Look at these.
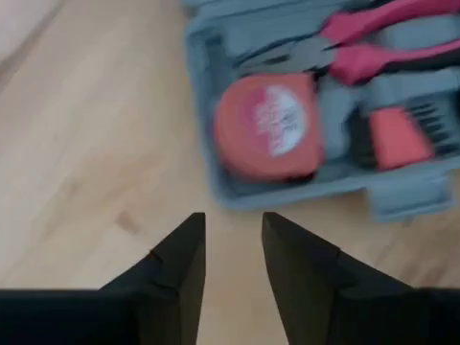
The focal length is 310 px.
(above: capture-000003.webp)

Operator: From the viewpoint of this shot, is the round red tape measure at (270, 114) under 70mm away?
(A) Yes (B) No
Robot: (B)
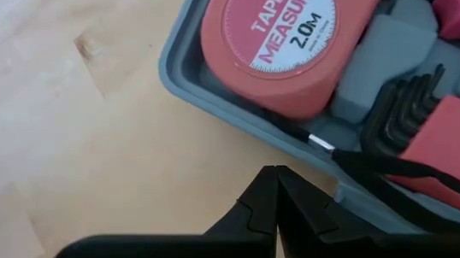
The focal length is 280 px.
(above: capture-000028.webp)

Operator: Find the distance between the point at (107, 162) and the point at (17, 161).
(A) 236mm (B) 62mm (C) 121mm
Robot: (B)
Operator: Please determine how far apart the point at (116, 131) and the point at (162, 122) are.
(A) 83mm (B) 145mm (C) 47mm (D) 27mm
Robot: (D)
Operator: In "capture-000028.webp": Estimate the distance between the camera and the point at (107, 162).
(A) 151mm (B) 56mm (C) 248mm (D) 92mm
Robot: (A)
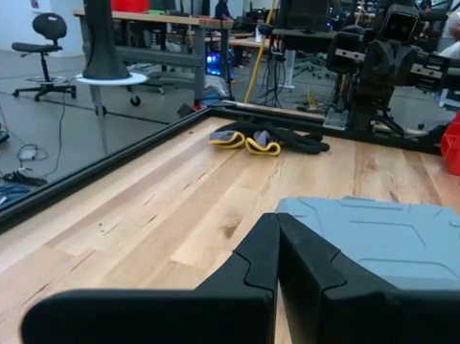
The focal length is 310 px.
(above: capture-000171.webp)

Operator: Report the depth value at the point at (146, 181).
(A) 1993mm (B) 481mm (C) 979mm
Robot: (B)
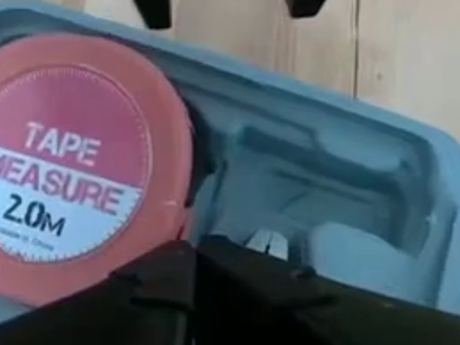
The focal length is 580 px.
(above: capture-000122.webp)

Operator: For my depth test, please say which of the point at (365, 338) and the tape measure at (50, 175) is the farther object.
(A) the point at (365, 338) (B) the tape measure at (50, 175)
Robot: (B)
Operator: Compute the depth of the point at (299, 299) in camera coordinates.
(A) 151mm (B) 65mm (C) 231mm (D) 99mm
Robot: (B)
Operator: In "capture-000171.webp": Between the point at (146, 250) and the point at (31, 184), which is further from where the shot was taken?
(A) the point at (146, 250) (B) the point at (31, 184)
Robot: (B)
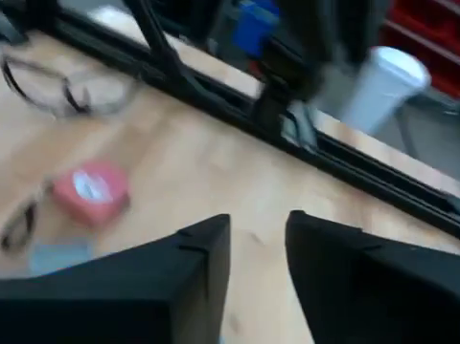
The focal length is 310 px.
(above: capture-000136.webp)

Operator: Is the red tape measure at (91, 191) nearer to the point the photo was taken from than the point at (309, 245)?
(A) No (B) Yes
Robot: (A)
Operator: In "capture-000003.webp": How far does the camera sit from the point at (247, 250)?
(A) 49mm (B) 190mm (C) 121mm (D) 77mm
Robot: (B)
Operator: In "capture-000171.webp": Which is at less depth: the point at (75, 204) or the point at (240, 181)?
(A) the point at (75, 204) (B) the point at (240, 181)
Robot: (A)
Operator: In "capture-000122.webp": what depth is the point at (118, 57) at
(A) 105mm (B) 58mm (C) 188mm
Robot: (A)
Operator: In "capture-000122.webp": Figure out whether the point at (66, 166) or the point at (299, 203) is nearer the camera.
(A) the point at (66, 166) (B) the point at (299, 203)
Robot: (A)
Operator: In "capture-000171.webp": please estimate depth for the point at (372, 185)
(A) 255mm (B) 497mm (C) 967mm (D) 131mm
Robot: (B)
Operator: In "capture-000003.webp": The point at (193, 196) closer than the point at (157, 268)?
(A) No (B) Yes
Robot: (A)
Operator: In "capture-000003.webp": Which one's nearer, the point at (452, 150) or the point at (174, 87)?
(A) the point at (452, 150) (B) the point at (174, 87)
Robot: (A)
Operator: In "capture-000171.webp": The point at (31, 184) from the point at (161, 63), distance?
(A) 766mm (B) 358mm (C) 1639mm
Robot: (C)
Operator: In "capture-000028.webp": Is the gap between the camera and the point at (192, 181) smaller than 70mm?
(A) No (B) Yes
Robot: (A)
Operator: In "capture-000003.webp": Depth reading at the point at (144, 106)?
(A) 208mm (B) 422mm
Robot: (A)
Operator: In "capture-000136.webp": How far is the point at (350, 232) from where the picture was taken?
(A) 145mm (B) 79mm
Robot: (B)
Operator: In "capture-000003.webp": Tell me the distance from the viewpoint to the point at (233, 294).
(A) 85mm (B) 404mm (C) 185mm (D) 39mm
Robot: (C)
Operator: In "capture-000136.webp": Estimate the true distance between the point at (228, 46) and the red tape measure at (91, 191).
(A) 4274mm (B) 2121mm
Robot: (B)
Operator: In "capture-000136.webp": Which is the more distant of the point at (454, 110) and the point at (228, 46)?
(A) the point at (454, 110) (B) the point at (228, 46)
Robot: (A)
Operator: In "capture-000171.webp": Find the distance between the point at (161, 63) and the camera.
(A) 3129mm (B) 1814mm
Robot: (A)
